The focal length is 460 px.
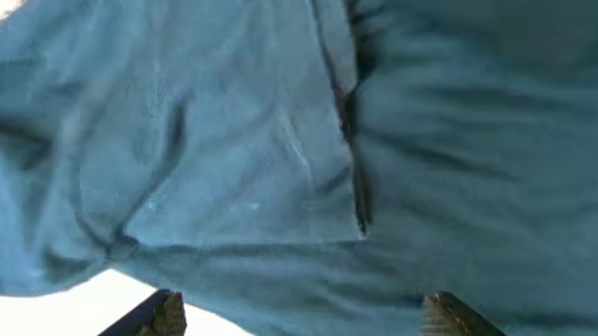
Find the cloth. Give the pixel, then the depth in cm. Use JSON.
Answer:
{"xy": [418, 108], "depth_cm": 16.7}

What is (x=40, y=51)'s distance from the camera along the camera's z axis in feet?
0.687

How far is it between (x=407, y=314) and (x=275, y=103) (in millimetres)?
100

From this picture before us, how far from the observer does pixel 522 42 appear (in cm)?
15.2

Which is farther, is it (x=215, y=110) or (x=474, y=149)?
(x=215, y=110)

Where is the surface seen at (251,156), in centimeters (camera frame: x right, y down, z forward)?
(-1.9, -0.5, 18.7)

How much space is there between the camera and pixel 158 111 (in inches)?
7.66

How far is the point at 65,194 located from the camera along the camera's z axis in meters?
0.210

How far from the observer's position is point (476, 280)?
0.175m

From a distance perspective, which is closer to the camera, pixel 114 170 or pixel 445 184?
pixel 445 184

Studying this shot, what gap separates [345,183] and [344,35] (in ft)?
0.185

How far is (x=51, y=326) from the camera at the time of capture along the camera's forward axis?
9.88 inches

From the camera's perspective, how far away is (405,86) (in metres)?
0.166

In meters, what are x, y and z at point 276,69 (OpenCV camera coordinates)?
(-0.009, -0.038, 0.175)

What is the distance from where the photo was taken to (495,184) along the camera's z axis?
165 millimetres

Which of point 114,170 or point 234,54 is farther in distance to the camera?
point 114,170

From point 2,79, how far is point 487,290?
0.779 ft
